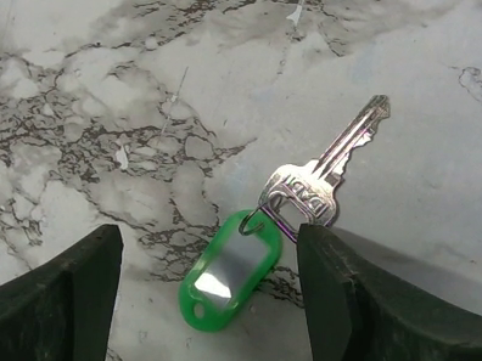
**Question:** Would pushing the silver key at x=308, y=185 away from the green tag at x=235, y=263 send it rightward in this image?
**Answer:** yes

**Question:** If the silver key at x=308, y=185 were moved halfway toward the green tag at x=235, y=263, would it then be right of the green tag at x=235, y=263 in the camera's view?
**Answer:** yes

